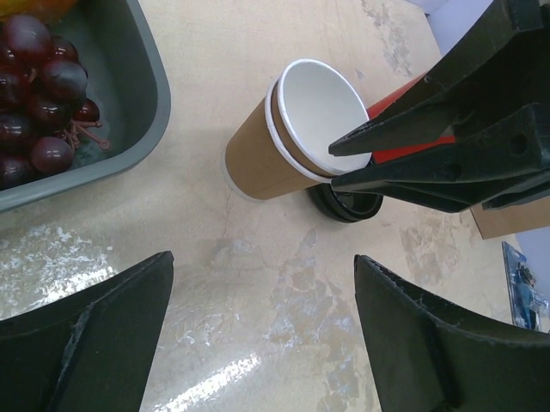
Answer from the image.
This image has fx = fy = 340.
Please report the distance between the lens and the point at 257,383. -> 10.2 in, roughly.
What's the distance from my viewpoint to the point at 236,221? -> The point at 236,221 sits about 11.3 in away.
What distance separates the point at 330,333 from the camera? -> The camera is 12.4 in from the point at 330,333.
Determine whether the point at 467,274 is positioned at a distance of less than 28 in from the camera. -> yep
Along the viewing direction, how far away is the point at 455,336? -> Approximately 2.6 in.
